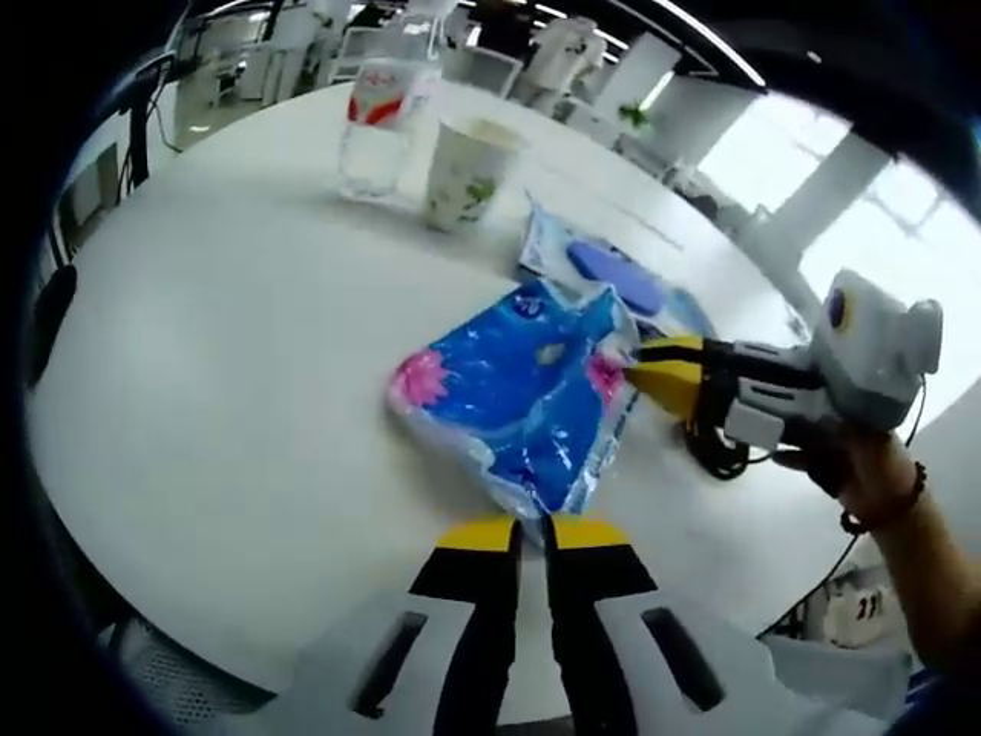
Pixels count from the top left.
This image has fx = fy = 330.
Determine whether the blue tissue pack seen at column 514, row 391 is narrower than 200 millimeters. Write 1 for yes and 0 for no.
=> 1
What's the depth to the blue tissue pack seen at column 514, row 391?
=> roughly 16.1 centimeters
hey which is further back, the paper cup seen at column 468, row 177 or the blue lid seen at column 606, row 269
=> the blue lid
